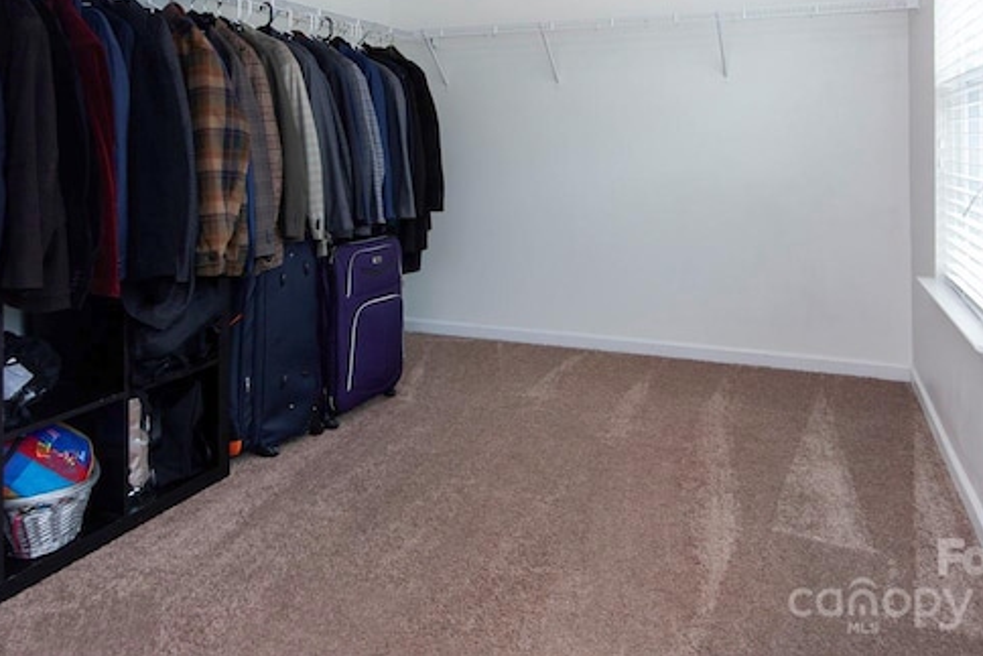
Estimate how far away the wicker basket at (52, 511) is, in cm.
192.4
